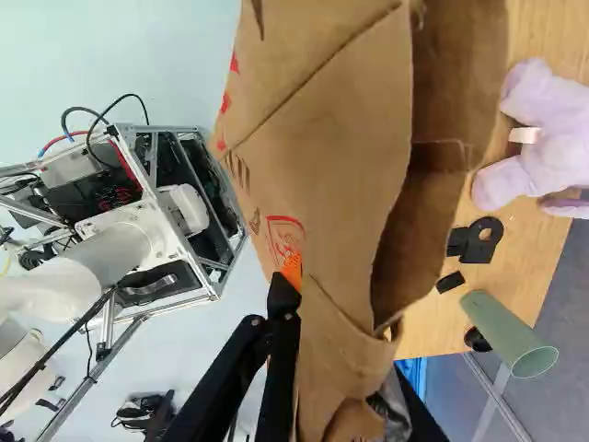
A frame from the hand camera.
Order the purple plush toy at pixel 552,138 and the surface at 252,280 by distance to the camera: which is closest?
Answer: The purple plush toy at pixel 552,138 sits closer.
What's the as-the-crow-flies distance from the surface at 252,280 to the purple plush toy at pixel 552,138? (in meters) A rough figure will do.
Answer: Looks like 1.3 m.
Need the closer of the surface at 129,261 and the surface at 200,318 to the camera.
Answer: the surface at 129,261
How far away from the viewer does the surface at 236,275 sit? (in meters) A rough figure will do.
Answer: 1.3 m from the camera.
the depth at the surface at 105,422? (in meters) A rough figure will do.
Answer: Maybe 2.1 m.
Range to the surface at 101,58? (in meters) A rough figure will do.
Answer: Somewhere near 0.9 m.
How far does the surface at 418,368 lie from the point of view of this shot? (in meters) A rough figure will do.
Answer: It's 1.4 m away.
